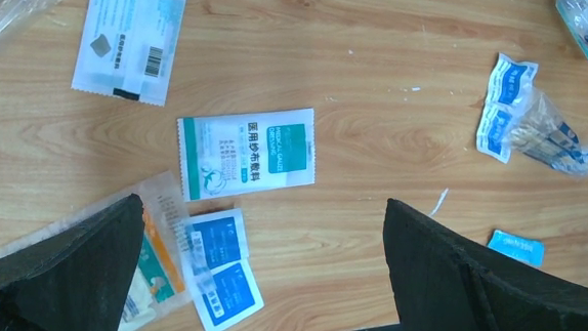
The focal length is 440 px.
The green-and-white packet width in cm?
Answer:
approx. 5.8 centimetres
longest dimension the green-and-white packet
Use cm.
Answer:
approx. 10.4 centimetres
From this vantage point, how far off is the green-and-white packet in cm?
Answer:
approx. 32.7 centimetres
